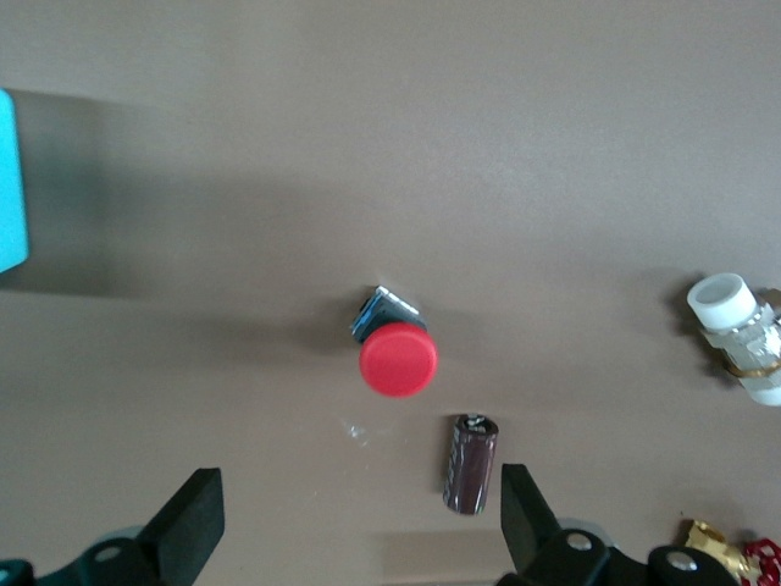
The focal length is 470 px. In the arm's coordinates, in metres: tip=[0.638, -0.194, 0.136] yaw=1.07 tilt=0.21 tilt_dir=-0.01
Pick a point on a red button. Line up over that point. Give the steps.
Red button: at (399, 357)
Where the gripper would land: (355, 336)
Error right in the image: about 0.020 m
Error up in the image: about 0.016 m, ignoring height (the point only appears below the landing spot because of the viewpoint)
Image right, in the arm's axes = (cos(yaw), sin(yaw)) = (cos(1.07), sin(1.07)) = (0.480, 0.877)
Image up, in the arm's axes = (-sin(yaw), cos(yaw)) = (-0.877, 0.480)
Move = error right * image right + error up * image up = 0.020 * (0.480, 0.877) + 0.016 * (-0.877, 0.480) = (-0.004, 0.025) m
Target = tip + move = (0.638, -0.194) + (-0.004, 0.025) = (0.634, -0.169) m
Length of the move = sqrt((-0.004)^2 + 0.025^2) = 0.025 m
Lined up before the move (within 0.02 m)? 0.025 >= 0.02, so no
